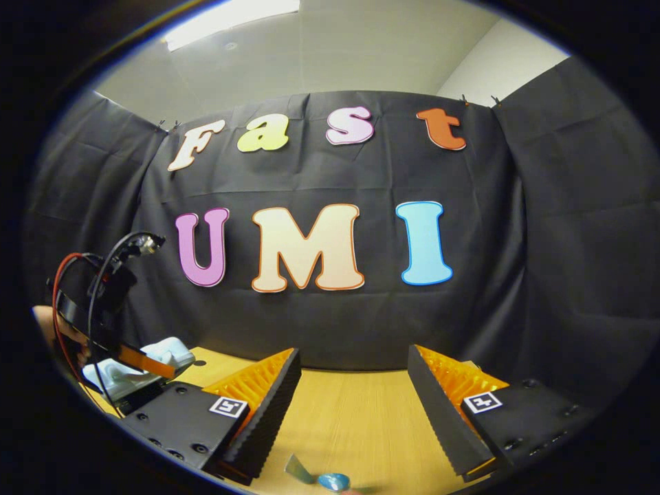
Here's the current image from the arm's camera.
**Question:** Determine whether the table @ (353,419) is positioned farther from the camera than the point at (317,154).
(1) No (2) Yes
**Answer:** 1

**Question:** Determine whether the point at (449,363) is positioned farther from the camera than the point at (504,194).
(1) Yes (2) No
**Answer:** 2

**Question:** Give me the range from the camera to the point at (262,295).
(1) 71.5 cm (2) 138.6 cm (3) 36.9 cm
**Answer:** 1

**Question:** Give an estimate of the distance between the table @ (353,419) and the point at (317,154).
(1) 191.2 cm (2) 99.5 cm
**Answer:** 2

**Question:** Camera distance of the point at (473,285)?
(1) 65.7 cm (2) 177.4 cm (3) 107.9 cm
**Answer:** 1

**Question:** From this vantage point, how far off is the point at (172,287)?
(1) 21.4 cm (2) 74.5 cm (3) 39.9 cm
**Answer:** 2

